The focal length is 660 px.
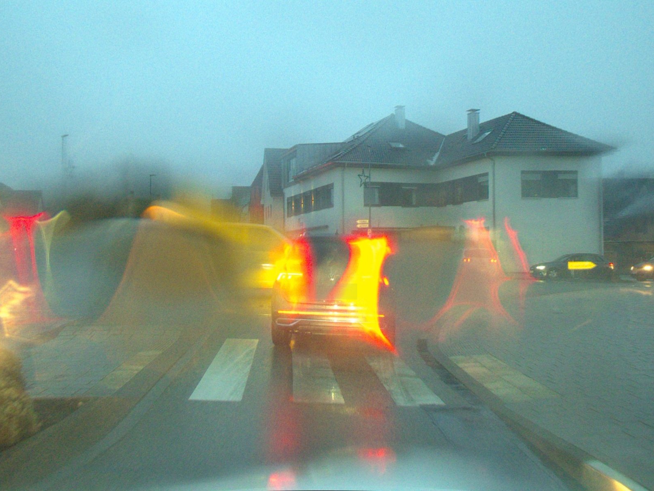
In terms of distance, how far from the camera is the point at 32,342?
9984 millimetres

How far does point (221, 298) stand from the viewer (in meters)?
17.4

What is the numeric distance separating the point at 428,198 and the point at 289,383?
4240 centimetres

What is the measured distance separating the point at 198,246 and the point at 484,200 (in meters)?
30.0

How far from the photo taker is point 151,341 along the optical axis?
32.5 feet

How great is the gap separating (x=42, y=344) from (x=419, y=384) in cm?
584

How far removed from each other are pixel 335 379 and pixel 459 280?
20.3 m

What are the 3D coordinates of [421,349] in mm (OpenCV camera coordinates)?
(1421, 1489, 9954)

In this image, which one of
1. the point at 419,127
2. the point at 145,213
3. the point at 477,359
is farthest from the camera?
the point at 419,127

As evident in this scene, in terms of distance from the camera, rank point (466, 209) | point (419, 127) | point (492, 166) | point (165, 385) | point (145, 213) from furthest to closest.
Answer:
point (419, 127)
point (466, 209)
point (492, 166)
point (145, 213)
point (165, 385)

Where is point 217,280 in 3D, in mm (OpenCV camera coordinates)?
(-2921, 885, 17529)

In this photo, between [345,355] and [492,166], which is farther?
[492,166]

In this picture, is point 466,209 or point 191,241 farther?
point 466,209

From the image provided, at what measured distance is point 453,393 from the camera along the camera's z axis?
23.1 ft

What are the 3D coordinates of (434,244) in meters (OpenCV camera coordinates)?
(7.01, -0.06, 43.06)

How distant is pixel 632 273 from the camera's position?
30.9m

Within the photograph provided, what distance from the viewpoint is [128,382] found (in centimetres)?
700

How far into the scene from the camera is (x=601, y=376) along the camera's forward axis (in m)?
7.26

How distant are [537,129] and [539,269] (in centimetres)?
1347

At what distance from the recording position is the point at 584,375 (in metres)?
7.43

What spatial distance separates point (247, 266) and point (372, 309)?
29.8 feet

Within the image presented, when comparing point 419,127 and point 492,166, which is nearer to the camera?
point 492,166

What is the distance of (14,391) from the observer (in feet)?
15.2
